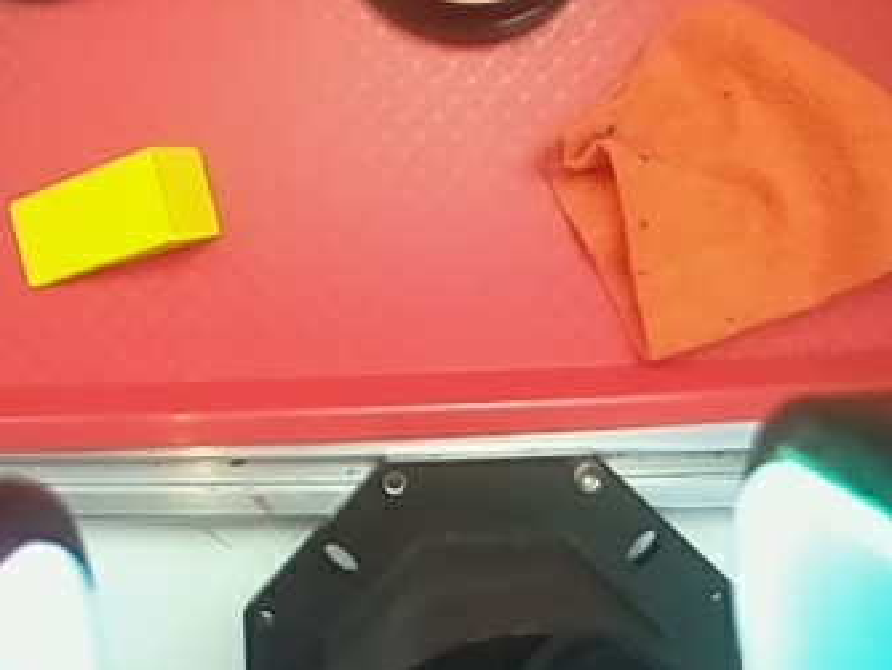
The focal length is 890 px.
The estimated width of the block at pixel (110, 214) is 3.1 centimeters.
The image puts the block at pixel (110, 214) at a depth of 26.9 centimeters.
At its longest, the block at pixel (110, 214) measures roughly 6.4 centimeters.
